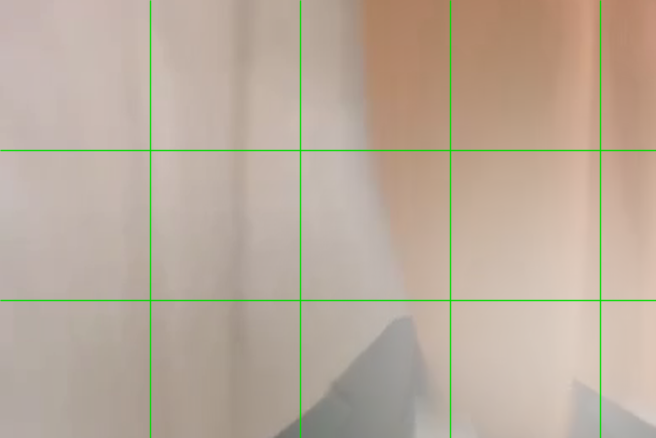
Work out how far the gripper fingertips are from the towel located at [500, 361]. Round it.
0.02 m.
